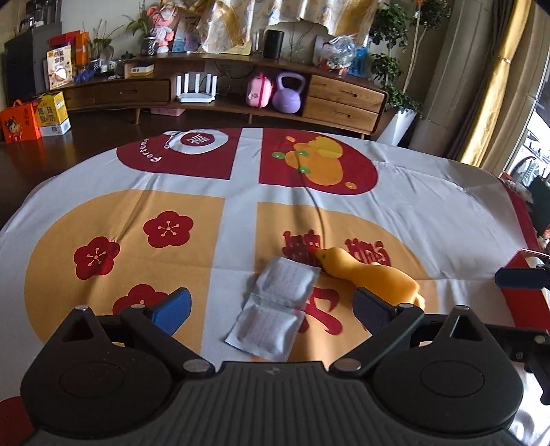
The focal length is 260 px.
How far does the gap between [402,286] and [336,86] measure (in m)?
1.487

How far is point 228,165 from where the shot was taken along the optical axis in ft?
1.190

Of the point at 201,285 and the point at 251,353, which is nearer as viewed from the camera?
the point at 251,353

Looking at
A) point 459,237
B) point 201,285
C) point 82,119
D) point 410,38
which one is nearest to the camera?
point 201,285

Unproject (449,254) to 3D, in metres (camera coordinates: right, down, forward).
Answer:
(0.253, 0.037, 0.305)

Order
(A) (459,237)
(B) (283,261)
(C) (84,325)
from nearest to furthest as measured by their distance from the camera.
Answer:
1. (C) (84,325)
2. (B) (283,261)
3. (A) (459,237)

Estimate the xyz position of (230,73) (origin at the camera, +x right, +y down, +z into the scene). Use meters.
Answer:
(-0.288, -1.076, 1.544)

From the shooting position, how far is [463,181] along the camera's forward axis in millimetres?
500

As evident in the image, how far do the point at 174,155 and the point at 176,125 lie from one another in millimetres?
1329

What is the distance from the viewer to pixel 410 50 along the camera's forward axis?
1241 millimetres

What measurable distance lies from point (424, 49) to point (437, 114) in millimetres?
486

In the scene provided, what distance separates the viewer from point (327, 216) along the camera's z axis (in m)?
0.314

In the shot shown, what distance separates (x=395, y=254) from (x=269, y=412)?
0.286 m

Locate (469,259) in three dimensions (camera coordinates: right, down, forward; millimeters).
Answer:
(300, 47, 305)

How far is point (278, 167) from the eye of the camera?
379 mm

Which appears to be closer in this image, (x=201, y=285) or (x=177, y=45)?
(x=201, y=285)

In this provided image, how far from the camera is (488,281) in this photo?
0.907ft

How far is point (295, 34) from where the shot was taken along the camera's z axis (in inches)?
54.71

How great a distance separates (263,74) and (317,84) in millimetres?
337

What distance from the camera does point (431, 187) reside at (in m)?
0.441

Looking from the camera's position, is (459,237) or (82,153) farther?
(82,153)

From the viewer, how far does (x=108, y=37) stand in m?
1.208

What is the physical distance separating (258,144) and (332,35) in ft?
4.750
